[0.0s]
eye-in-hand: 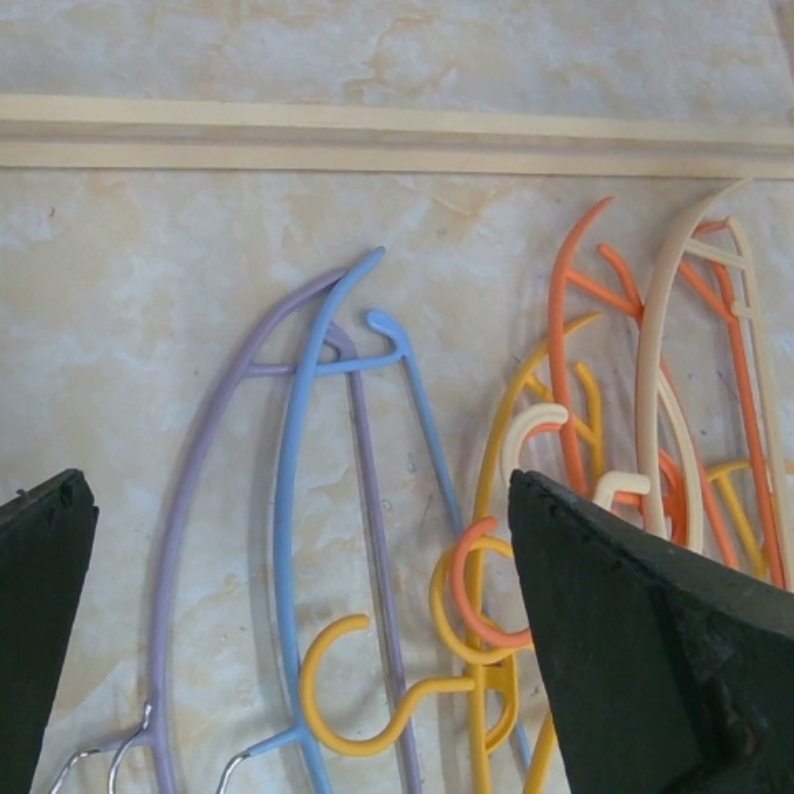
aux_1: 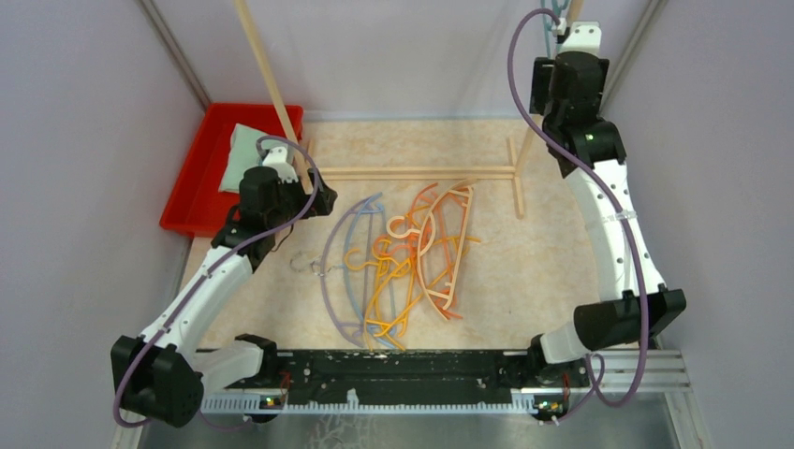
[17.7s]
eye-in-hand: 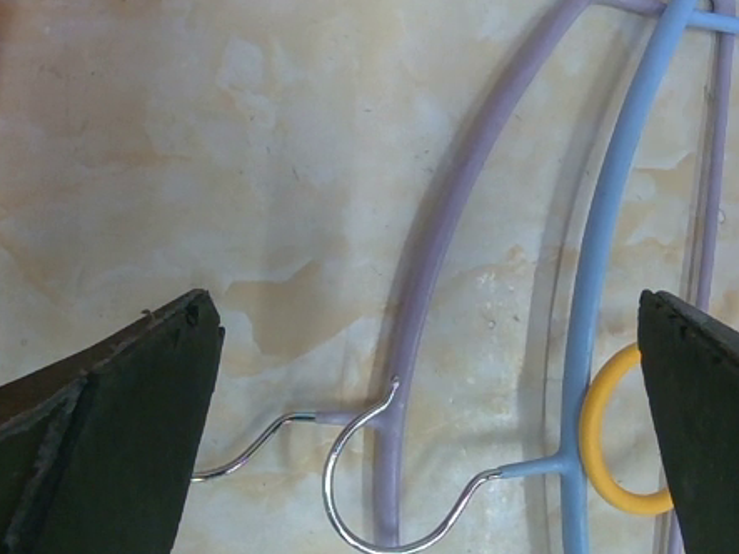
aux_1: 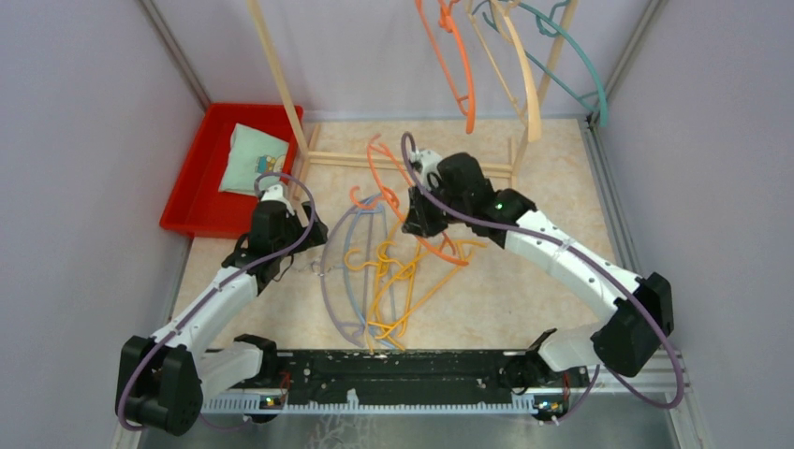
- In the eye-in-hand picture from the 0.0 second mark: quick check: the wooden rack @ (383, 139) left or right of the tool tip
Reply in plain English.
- To reach the wooden rack @ (383, 139), the hand has to go right.
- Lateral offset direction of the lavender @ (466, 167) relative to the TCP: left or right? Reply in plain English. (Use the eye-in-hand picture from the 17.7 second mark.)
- The side of the gripper that the lavender @ (466, 167) is on is the right.
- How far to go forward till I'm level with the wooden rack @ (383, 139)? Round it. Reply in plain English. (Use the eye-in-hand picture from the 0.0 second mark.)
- Moving straight along its axis, the tool tip reaches the level of the wooden rack @ (383, 139) after 0.25 m.
